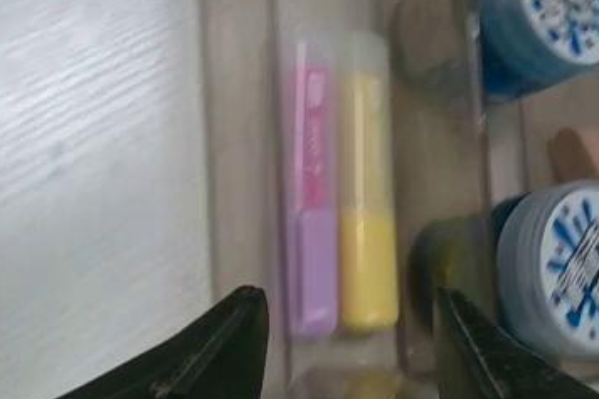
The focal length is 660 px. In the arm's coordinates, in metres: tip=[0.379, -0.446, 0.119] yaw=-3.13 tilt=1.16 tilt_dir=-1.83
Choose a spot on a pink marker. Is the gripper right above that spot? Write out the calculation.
Pink marker: pixel (308, 54)
Spot straight below the gripper: (211, 322)
Gap right in the picture ≈ 0.028 m
Gap up in the picture ≈ 0.101 m
Picture right, in the arm's axes = (cos(yaw), sin(yaw)) = (cos(-3.13), sin(-3.13)) = (-1.000, -0.012)
Picture up, in the arm's axes = (-sin(yaw), cos(yaw)) = (0.012, -1.000)
Move = gap right * picture right + gap up * picture up = 0.028 * (-1.000, -0.012) + 0.101 * (0.012, -1.000) = (-0.027, -0.101) m
New position = tip + move = (0.379, -0.446) + (-0.027, -0.101) = (0.352, -0.547) m
Length of the move = sqrt((-0.027)^2 + (-0.101)^2) = 0.105 m
Lined up (within 0.02 m)? 0.105 >= 0.02, so no
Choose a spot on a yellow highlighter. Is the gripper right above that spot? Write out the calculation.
Yellow highlighter: pixel (364, 172)
Spot straight below the gripper: (211, 322)
Gap right in the picture ≈ 0.051 m
Gap up in the picture ≈ 0.056 m
Picture right, in the arm's axes = (cos(yaw), sin(yaw)) = (cos(-3.13), sin(-3.13)) = (-1.000, -0.012)
Picture up, in the arm's axes = (-sin(yaw), cos(yaw)) = (0.012, -1.000)
Move = gap right * picture right + gap up * picture up = 0.051 * (-1.000, -0.012) + 0.056 * (0.012, -1.000) = (-0.050, -0.057) m
New position = tip + move = (0.379, -0.446) + (-0.050, -0.057) = (0.329, -0.503) m
Length of the move = sqrt((-0.050)^2 + (-0.057)^2) = 0.076 m
Lined up (within 0.02 m)? 0.076 >= 0.02, so no
